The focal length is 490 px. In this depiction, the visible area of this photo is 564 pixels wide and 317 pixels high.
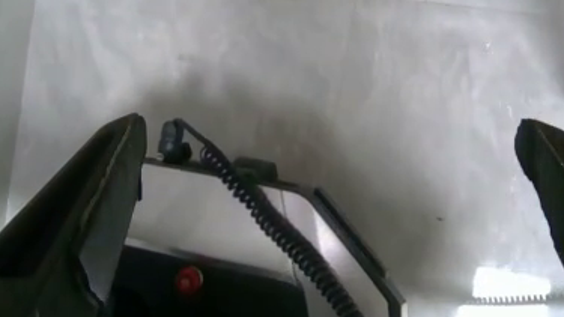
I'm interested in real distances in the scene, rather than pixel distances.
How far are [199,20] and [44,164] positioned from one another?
372mm

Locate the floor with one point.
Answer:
(345, 53)

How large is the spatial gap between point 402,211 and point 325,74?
0.226 metres

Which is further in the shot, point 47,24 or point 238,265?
point 47,24

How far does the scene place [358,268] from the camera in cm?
49.5

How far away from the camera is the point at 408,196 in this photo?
0.699 metres

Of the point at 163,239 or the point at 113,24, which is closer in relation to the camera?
the point at 163,239

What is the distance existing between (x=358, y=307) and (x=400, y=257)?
0.240 meters

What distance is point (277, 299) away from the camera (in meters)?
0.505

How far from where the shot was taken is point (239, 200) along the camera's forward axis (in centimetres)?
50.1

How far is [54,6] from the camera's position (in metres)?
0.841

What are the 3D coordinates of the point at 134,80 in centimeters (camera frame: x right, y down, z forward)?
(-23.8, -12.7, 80.9)

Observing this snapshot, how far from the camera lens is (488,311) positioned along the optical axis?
0.677 metres

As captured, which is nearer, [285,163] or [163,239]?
[163,239]

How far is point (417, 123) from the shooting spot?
0.689 m

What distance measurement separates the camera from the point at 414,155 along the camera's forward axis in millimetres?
692

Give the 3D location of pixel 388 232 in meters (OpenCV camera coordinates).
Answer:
(0.154, 0.105, 0.710)

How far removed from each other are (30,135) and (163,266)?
1.567 ft
